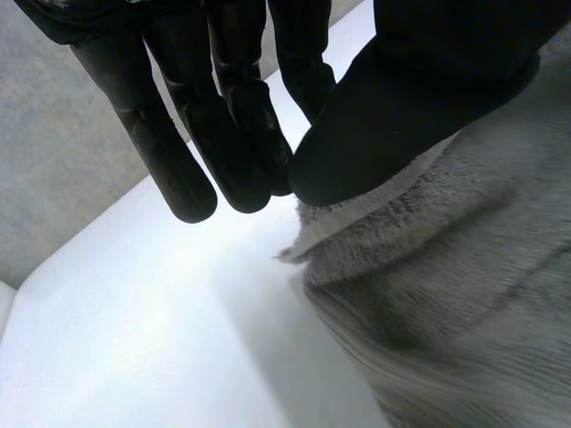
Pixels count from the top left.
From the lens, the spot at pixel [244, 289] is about 28.5cm away.
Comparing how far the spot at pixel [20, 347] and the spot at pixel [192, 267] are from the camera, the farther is the spot at pixel [20, 347].
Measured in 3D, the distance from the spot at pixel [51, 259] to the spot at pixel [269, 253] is 50.3cm.
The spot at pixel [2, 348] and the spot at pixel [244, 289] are 40.0cm apart.
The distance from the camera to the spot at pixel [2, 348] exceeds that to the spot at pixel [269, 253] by 15.9cm.
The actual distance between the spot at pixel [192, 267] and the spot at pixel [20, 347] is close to 27.4cm.
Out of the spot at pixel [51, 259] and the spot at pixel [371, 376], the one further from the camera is the spot at pixel [51, 259].
